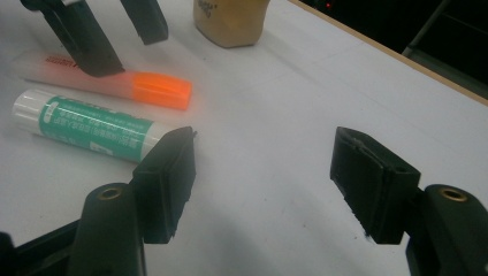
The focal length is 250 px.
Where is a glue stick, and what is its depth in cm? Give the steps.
Location: (79, 123)
Edges: (84, 148), (96, 106)
Span in pixels = sqrt((96 - 84)^2 + (148 - 106)^2) = 44 px
True span ≈ 2.4 cm
Depth = focal length * true span / span in pixels = 250 * 2.4 / 44 = 13.6 cm
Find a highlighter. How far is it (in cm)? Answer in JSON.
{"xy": [153, 89], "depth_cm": 17.9}
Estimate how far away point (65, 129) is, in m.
0.133
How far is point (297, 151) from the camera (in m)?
0.186
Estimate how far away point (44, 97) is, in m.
0.136
